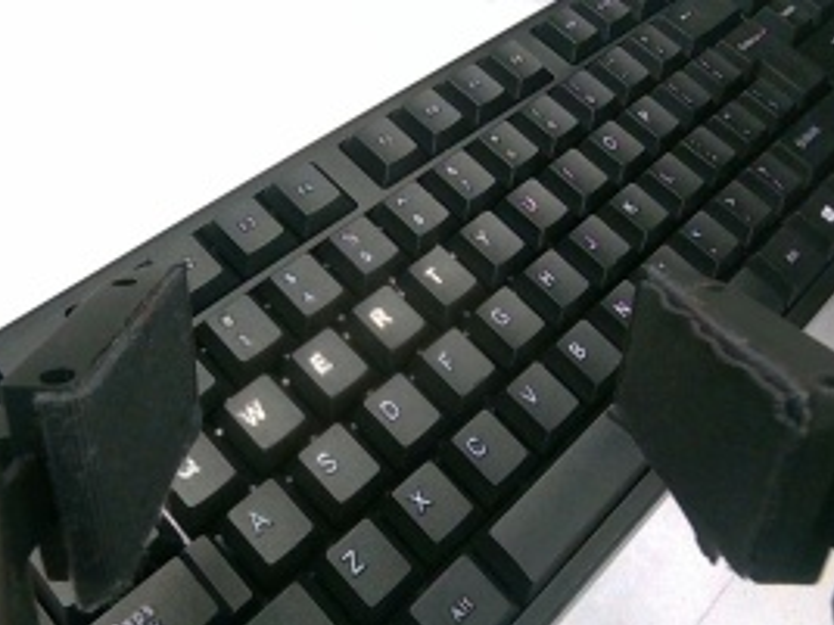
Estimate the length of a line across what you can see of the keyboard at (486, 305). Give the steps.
Real size ≈ 13.0 cm
Edges: (370, 113), (626, 536)
Apparent size = √((626 - 370)² + (536 - 113)²) = 494 px
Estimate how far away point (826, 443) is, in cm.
7.4
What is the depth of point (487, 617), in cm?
13.6
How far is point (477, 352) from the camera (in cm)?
16.0
